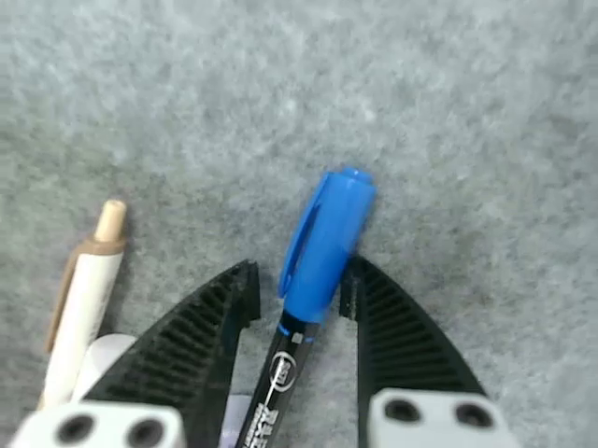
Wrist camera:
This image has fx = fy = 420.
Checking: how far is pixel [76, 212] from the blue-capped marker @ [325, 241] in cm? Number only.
7.2

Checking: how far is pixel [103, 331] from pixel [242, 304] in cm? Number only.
5.3

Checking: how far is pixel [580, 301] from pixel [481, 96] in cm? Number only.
6.8

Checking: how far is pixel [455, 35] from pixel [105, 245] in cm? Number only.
10.4

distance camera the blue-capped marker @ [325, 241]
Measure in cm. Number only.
11.3

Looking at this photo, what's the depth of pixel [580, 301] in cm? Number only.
12.3

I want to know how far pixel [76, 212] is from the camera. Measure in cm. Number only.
12.2

